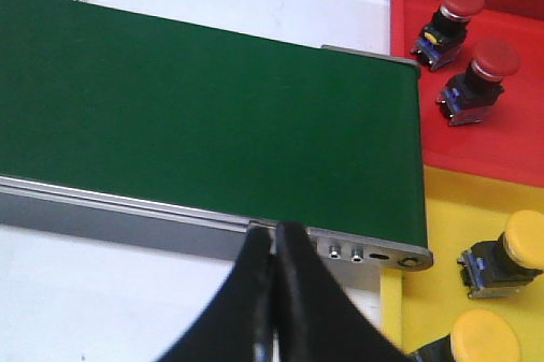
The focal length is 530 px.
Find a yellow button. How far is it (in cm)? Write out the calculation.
Location: (485, 346)
Edge pixels: (451, 345), (518, 345)
Span in pixels = 518 - 451 = 67 px
Real span ≈ 3.6 cm
Depth = focal length · real span / span in pixels = 530 · 3.6 / 67 = 28.5 cm
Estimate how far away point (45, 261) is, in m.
0.350
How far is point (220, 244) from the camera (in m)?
0.344
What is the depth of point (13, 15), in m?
0.375
